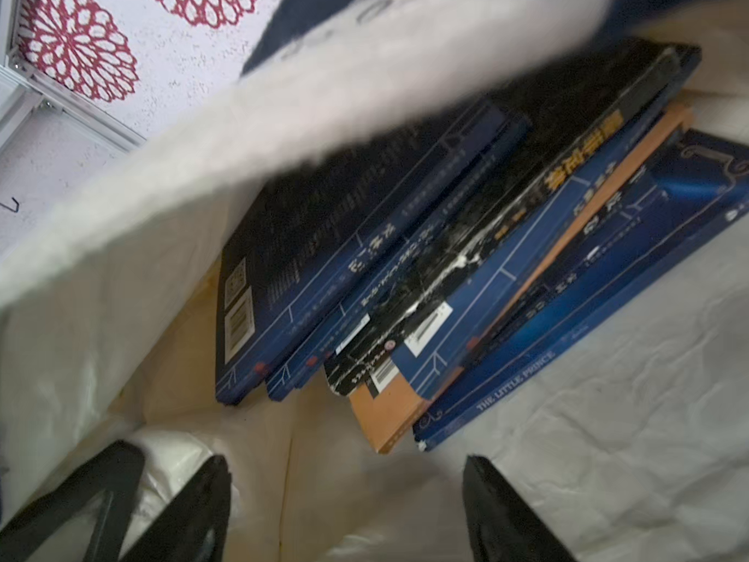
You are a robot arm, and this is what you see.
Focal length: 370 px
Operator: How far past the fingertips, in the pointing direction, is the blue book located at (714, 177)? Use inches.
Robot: 4.2 inches.
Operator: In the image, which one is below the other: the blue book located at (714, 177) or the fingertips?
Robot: The fingertips.
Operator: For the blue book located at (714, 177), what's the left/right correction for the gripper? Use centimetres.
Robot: Right 16.6 centimetres.
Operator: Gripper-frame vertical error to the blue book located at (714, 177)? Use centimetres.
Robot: Up 4.8 centimetres.
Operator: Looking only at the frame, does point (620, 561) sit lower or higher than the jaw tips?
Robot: Lower.
